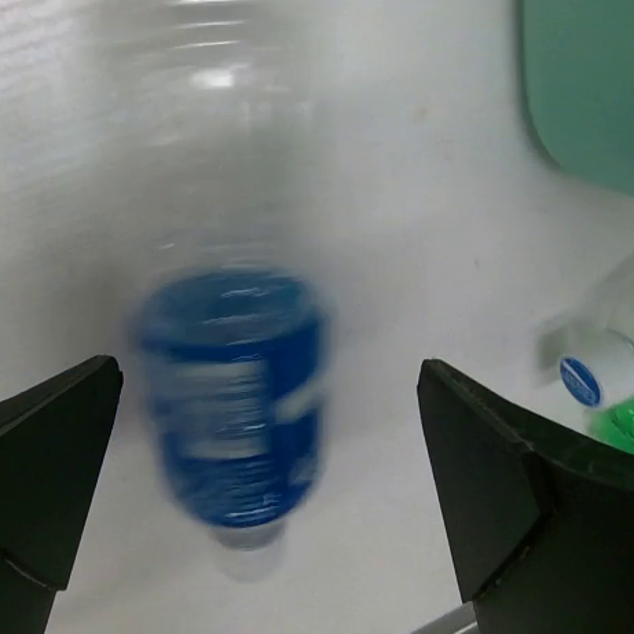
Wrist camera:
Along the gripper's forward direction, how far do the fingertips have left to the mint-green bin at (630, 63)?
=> 7.7 cm
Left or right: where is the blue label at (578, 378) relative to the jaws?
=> right
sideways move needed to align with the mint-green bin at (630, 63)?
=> right by 10.8 cm
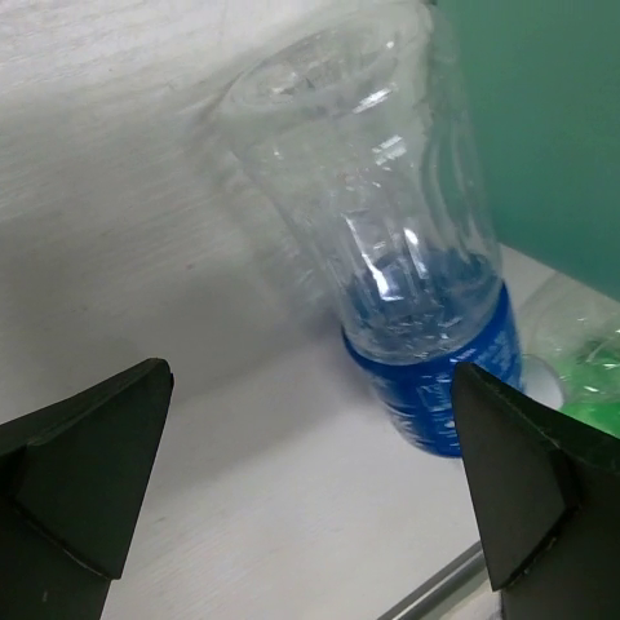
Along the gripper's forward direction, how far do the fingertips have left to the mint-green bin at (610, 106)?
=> 4.2 cm
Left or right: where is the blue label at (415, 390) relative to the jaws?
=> right
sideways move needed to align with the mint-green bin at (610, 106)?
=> right by 7.8 cm
